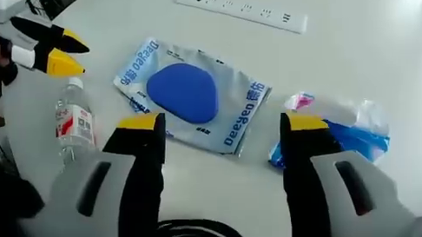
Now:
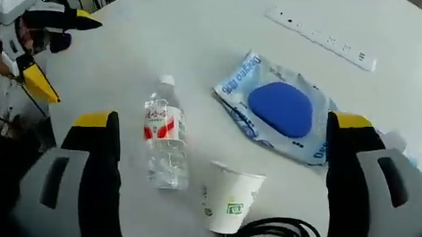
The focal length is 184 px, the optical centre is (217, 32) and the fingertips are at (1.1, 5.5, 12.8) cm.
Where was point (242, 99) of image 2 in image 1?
[141, 88]
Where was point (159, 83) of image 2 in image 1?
[67, 86]
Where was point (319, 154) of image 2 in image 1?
[229, 141]
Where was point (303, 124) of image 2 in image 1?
[206, 106]
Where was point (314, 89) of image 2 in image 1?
[218, 64]
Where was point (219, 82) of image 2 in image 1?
[117, 75]
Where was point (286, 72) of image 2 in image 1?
[184, 51]
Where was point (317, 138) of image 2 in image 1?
[226, 121]
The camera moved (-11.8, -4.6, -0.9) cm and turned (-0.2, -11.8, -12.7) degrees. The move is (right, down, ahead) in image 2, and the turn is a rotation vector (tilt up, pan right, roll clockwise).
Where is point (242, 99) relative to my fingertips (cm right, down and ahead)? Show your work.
Same point in image 1: (141, 88)
Lens distortion: too large to triangulate
Depth by eye ~ 27.9 cm
Right of the camera ~ 4.0 cm
Down from the camera ~ 10.7 cm
From the fingertips = (right, down, depth) - fingertips = (4.0, 10.7, 27.9) - (1.1, 5.5, 12.8) = (2.9, 5.2, 15.1) cm
Is that point where the fingertips would close? no
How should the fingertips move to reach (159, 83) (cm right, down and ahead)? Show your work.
Same point in image 1: (67, 86)
Lens distortion: too large to triangulate
Depth by eye ~ 27.8 cm
Right of the camera ~ -9.3 cm
Down from the camera ~ 8.3 cm
From the fingertips = (right, down, depth) - fingertips = (-9.3, 8.3, 27.8) - (1.1, 5.5, 12.8) = (-10.4, 2.8, 15.0) cm
Is that point where the fingertips would close? no
